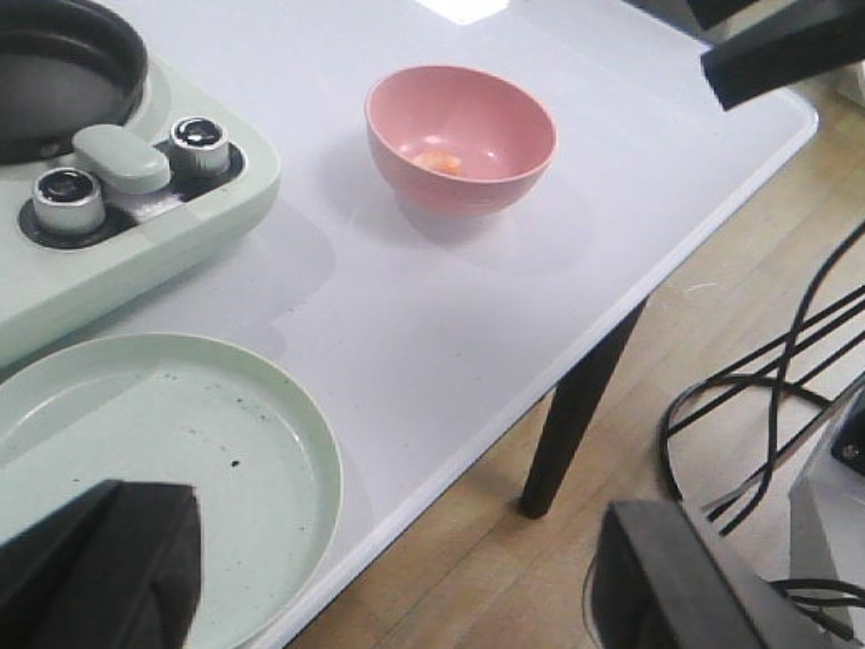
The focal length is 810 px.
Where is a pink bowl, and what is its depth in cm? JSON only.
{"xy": [462, 140], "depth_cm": 61.5}
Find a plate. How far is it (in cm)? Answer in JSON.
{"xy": [136, 407], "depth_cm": 43.4}
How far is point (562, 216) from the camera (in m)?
0.606
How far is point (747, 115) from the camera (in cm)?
73.8
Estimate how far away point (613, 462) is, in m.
1.444
